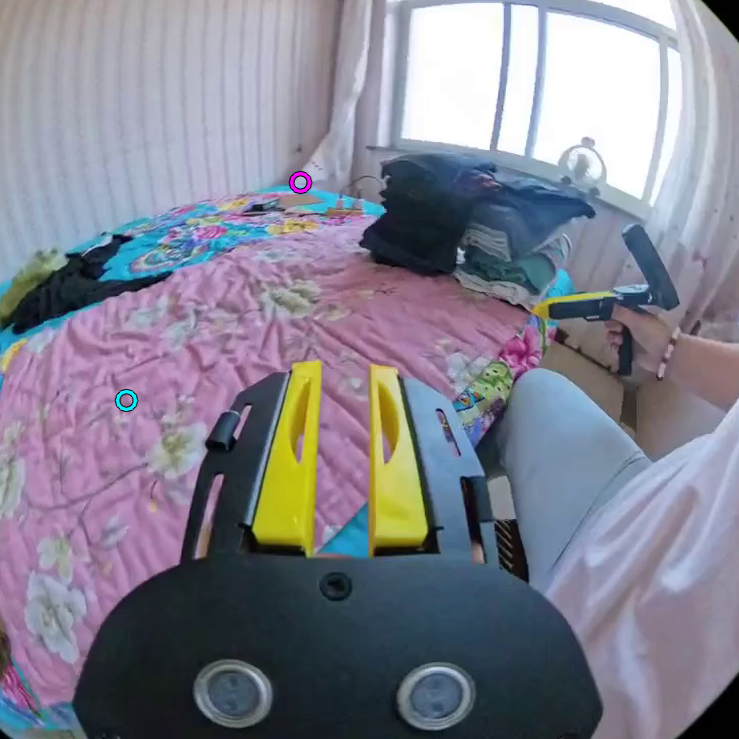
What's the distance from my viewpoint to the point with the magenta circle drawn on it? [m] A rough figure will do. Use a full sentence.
The point with the magenta circle drawn on it sits 1.95 m from the camera.
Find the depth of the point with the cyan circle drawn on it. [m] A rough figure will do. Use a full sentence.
Relative to the camera, the point with the cyan circle drawn on it sits at a depth of 0.40 m.
